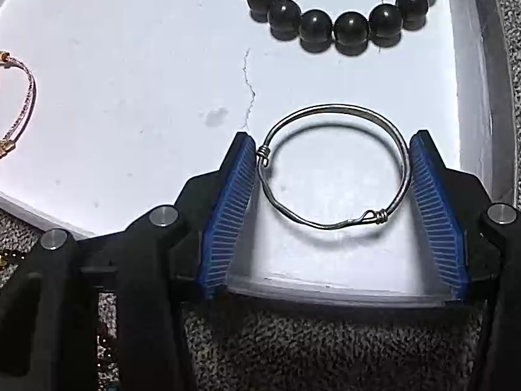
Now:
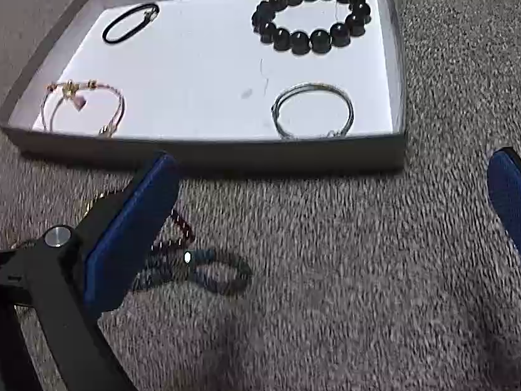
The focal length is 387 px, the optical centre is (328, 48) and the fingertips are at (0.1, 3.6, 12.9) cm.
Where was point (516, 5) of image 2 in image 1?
out of view
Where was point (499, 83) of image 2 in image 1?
out of view
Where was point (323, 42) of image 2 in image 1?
[356, 34]
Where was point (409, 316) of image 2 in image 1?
out of view
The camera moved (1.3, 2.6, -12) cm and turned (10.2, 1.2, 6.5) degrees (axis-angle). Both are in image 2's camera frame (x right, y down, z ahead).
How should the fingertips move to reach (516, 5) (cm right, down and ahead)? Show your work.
Match in image 1: out of view, so can't triangulate
Estimated depth ~ 29.0 cm
Right of the camera ~ 15.5 cm
Down from the camera ~ -3.5 cm
Offset = (right, down, depth) - fingertips = (15.5, -3.5, 29.0) - (0.1, 3.6, 12.9) = (15.4, -7.1, 16.1) cm
Would closing now pinch that exact spot? no
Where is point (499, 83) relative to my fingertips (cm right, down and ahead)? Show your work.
Match in image 1: out of view, so can't triangulate
Estimated depth ~ 23.4 cm
Right of the camera ~ 11.2 cm
Down from the camera ~ 2.3 cm
Offset = (right, down, depth) - fingertips = (11.2, 2.3, 23.4) - (0.1, 3.6, 12.9) = (11.1, -1.3, 10.5) cm
Would closing now pinch that exact spot? no
